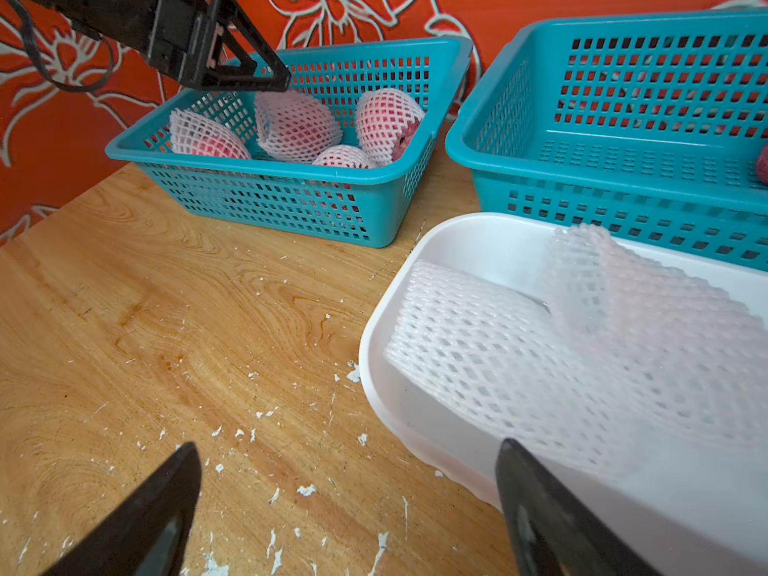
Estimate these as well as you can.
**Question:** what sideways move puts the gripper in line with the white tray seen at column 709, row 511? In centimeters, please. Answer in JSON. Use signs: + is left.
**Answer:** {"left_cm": -17.9}

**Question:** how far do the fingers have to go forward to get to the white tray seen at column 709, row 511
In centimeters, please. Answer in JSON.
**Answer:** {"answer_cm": 4.0}

